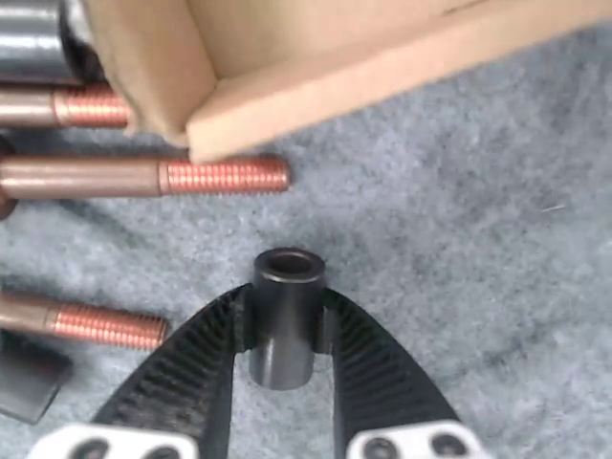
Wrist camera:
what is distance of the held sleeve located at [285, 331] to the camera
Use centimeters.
~10.8 cm

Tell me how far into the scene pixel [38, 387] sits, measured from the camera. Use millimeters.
~111 mm

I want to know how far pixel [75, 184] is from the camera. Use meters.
~0.101 m

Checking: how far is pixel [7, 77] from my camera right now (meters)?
~0.091 m

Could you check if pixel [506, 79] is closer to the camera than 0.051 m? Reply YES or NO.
NO

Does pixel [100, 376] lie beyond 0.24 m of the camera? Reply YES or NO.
NO

